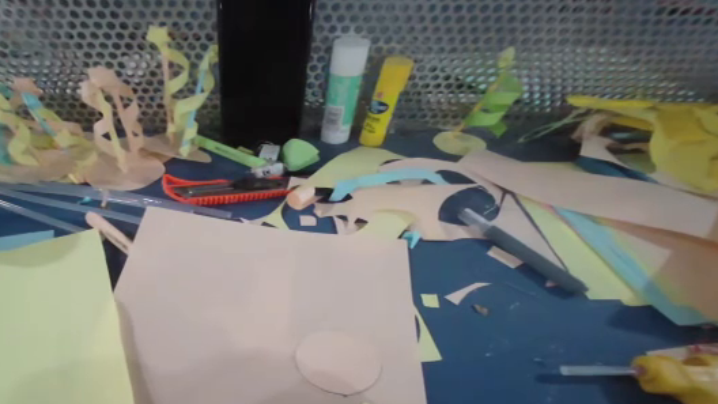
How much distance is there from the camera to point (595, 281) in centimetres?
36.1

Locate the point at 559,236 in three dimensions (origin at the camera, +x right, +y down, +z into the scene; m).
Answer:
(0.158, 0.042, 0.402)

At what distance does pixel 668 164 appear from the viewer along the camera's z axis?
1.651 feet

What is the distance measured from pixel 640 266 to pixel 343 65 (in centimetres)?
32.2

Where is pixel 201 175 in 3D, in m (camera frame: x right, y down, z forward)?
(-0.147, -0.036, 0.404)

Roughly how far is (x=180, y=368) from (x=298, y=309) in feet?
0.311

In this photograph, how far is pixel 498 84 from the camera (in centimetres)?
47.2

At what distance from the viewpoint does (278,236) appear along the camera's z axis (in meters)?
0.340

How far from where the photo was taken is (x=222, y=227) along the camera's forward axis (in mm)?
328

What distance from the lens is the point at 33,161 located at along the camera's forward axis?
0.371 metres

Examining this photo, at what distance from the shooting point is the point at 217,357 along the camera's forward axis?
0.233 m

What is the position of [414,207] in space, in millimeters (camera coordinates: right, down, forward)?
(44, 9, 392)

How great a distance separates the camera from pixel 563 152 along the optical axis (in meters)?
0.517

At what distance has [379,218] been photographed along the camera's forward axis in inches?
14.90

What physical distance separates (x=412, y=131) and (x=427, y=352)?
13.31 inches

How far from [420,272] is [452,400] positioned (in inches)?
4.94
